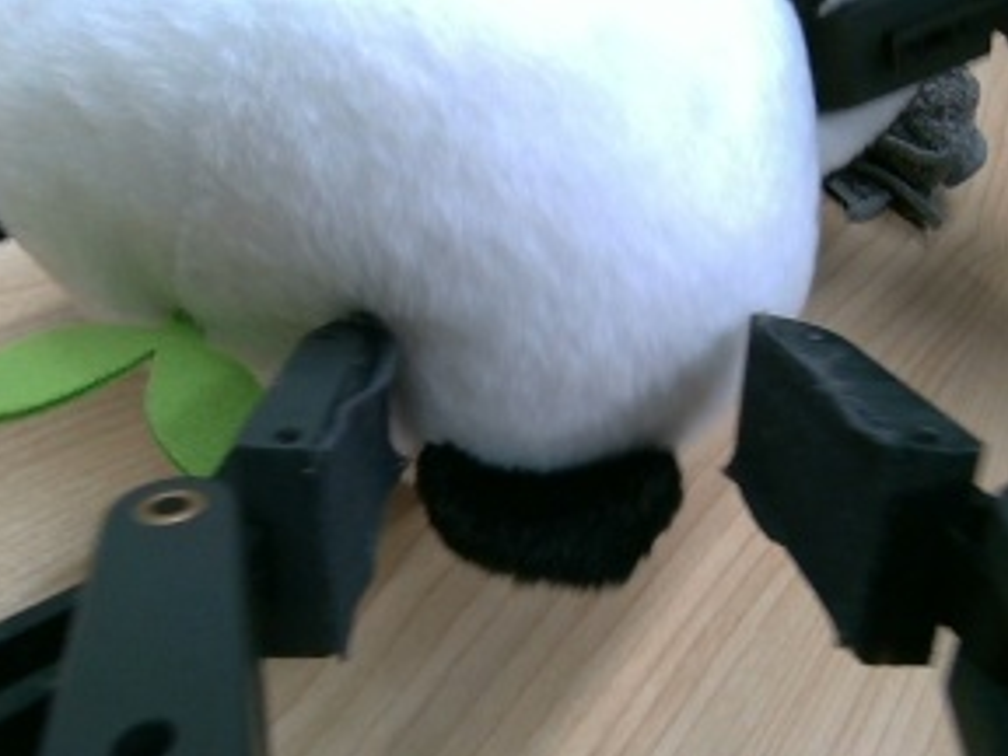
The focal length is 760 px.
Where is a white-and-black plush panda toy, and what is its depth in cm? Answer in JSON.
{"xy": [477, 141], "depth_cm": 9.5}
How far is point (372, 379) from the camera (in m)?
0.085
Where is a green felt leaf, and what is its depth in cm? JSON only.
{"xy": [64, 362], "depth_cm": 15.2}
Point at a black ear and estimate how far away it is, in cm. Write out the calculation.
Pixel: (565, 526)
Edge pixels: (427, 514), (669, 518)
Size in pixels = √((669 - 427)² + (518 - 514)²) = 242 px
Physical size ≈ 3.5 cm
Depth = focal length × physical size / size in pixels = 760 × 3.5 / 242 = 11.0 cm
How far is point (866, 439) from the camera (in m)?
0.071
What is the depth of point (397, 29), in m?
0.094
